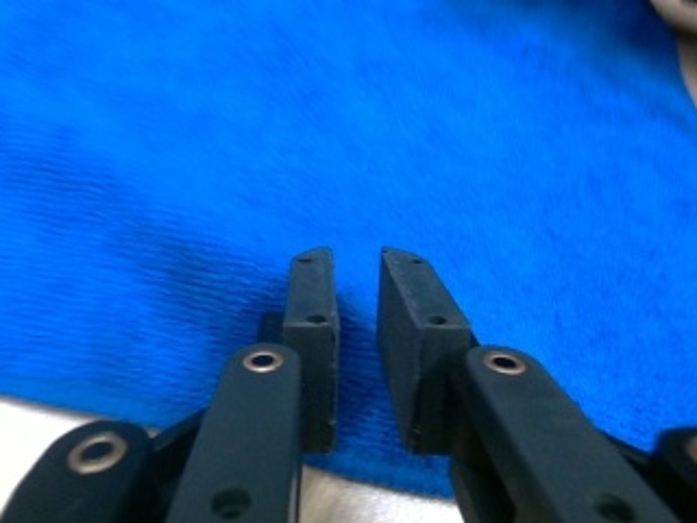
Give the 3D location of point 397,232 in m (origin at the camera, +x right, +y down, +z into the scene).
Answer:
(0.015, -0.009, 0.147)

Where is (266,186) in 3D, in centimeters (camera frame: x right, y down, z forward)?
(-2.6, -2.3, 14.6)

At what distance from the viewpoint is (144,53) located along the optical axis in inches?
6.56

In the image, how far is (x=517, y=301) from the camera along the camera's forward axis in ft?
0.44

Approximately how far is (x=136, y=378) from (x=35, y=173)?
0.07 m

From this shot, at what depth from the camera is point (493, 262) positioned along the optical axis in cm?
14.5

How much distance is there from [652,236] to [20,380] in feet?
0.65

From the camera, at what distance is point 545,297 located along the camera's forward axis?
0.14 metres

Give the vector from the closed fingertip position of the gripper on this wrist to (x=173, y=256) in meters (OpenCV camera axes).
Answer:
(-0.046, -0.009, 0.007)

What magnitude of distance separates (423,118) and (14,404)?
0.16m

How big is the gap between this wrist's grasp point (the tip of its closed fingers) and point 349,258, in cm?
1.7

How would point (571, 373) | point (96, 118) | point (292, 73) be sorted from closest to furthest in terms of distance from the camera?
point (571, 373), point (96, 118), point (292, 73)

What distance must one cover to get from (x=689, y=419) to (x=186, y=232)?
13.7 centimetres

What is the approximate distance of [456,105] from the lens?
0.19 m

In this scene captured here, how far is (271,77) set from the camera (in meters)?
0.17

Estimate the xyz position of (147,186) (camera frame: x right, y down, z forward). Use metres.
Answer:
(-0.058, -0.022, 0.131)

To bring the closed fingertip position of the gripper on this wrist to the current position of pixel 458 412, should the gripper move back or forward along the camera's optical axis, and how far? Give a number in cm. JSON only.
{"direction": "back", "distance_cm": 4.0}

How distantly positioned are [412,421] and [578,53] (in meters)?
0.20

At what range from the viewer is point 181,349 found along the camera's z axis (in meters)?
0.11

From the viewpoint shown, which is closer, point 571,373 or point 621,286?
point 571,373

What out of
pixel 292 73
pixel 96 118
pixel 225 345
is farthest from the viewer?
pixel 292 73

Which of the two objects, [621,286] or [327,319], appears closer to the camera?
[327,319]

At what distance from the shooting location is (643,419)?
120 millimetres

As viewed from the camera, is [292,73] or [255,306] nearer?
[255,306]

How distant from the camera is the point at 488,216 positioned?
0.16 meters

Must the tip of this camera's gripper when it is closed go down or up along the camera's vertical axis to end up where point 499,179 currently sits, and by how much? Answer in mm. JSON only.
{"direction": "up", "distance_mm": 37}

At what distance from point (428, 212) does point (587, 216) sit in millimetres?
60
